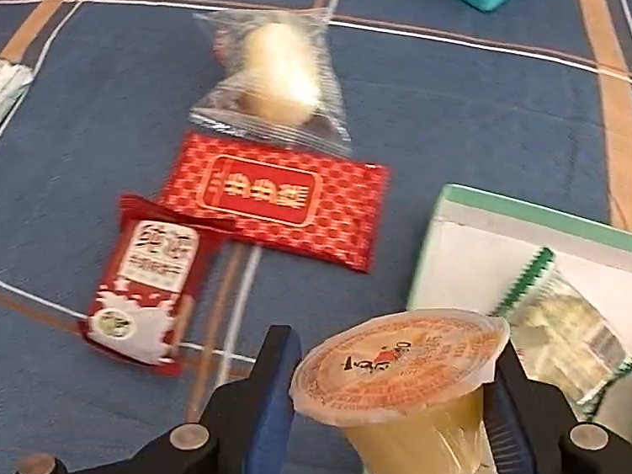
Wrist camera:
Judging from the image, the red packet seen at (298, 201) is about 11.1 centimetres long.
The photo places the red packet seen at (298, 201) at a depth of 25.8 centimetres.
